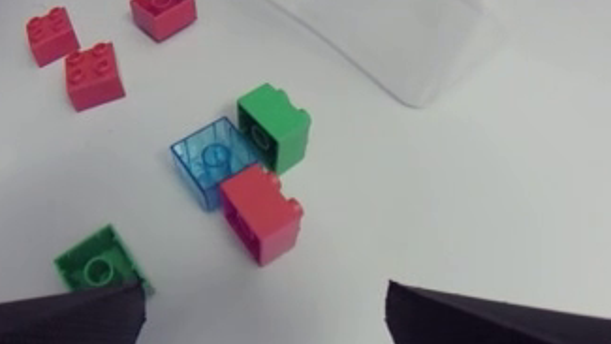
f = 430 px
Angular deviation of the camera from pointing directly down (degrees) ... 31
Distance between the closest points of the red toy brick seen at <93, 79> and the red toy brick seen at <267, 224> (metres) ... 0.098
